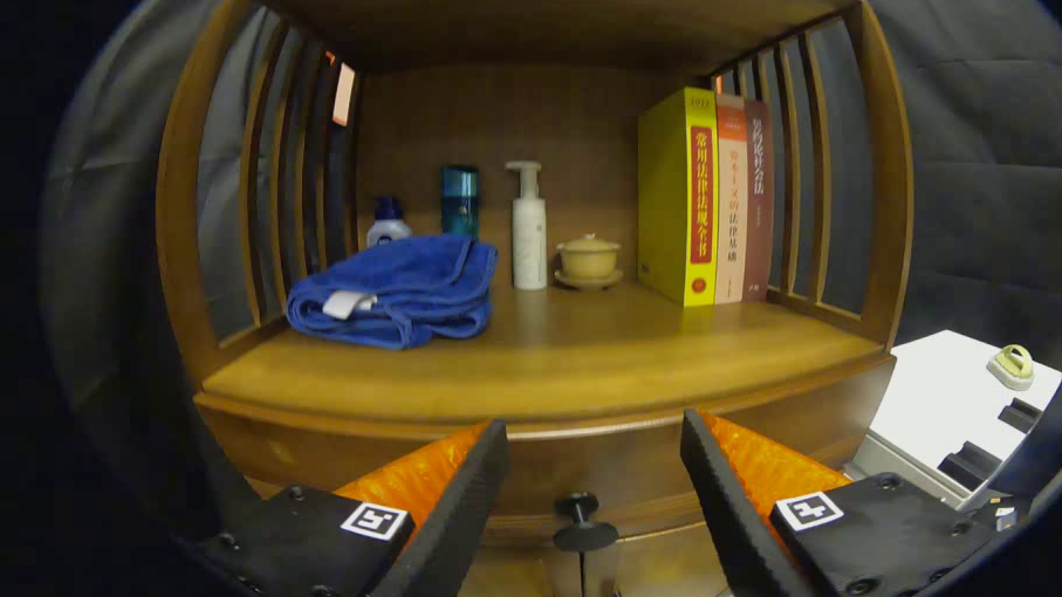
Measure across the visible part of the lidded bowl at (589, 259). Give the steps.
Physical size ≈ 8.5 cm
Opposite edges: (556, 261), (617, 261)
Size in the image = 617 − 556 = 61 px
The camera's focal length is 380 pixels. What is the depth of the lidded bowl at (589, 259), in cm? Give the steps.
Distance = focal length × physical size / size in the image = 380 × 8.5 / 61 = 53.0 cm
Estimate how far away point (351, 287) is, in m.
0.301
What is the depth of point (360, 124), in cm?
48.3
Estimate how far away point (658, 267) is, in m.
0.521
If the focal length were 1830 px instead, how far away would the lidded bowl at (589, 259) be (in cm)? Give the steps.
Distance = focal length × physical size / size in the image = 1830 × 8.5 / 61 = 255.0 cm
